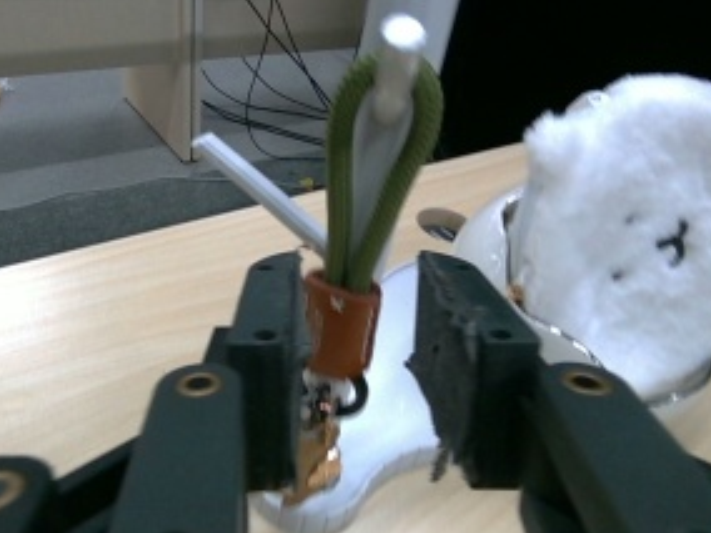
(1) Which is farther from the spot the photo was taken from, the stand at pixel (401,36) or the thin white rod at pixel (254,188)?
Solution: the thin white rod
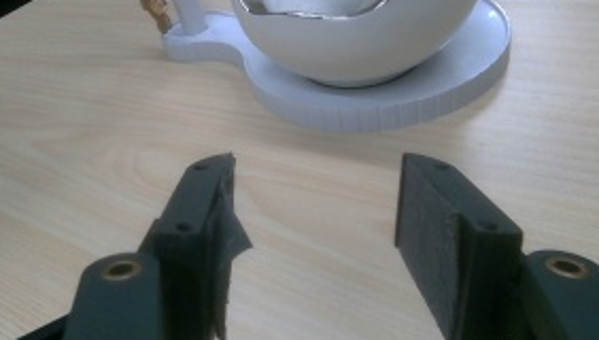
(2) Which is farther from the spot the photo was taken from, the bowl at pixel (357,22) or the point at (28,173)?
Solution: the point at (28,173)
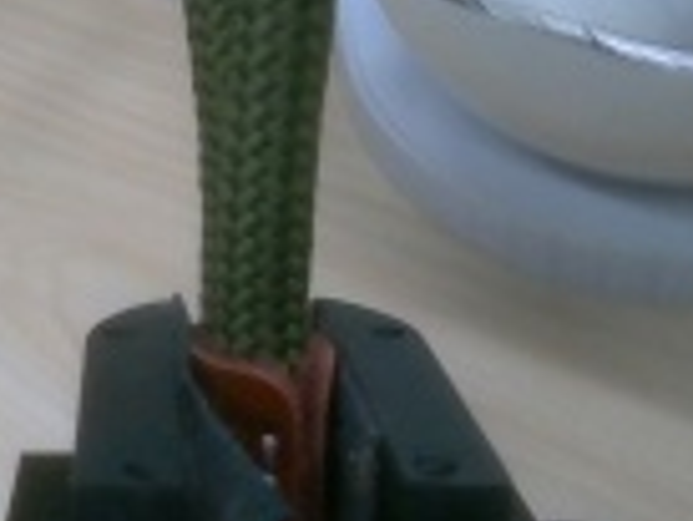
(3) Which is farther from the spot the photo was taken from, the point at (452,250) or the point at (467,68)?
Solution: the point at (452,250)
